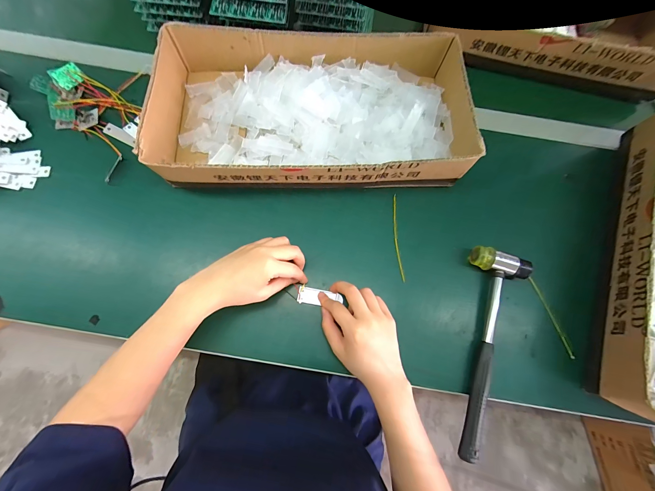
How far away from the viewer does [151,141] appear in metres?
0.34

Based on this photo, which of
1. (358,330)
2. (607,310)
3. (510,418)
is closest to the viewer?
(358,330)

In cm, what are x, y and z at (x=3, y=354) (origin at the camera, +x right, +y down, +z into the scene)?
(-117.2, 39.6, 100.2)

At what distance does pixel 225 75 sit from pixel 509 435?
1.37m

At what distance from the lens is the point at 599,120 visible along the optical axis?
0.56m

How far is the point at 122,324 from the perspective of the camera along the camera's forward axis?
0.35 metres

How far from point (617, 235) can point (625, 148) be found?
162 mm

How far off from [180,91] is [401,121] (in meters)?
0.34

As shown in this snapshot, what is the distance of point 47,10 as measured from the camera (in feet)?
1.96

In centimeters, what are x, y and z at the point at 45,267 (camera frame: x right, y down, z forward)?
(-36.4, 2.9, 35.8)

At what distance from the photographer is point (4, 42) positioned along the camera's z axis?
48.0 cm

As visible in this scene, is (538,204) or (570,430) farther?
(570,430)

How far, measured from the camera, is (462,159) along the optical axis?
33.9 cm

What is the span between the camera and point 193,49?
408 mm

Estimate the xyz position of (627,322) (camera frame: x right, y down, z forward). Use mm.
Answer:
(345, 88, 318)

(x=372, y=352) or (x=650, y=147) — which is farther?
(x=650, y=147)

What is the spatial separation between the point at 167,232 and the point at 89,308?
12.9 centimetres

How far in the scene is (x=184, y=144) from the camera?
405 millimetres

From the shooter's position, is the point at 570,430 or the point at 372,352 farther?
the point at 570,430

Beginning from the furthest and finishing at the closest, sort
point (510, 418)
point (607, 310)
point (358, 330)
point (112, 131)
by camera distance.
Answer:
point (510, 418)
point (112, 131)
point (607, 310)
point (358, 330)

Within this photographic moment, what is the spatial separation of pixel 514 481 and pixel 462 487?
17.7cm

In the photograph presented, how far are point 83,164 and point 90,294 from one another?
0.630 ft

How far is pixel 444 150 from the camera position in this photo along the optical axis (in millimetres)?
403
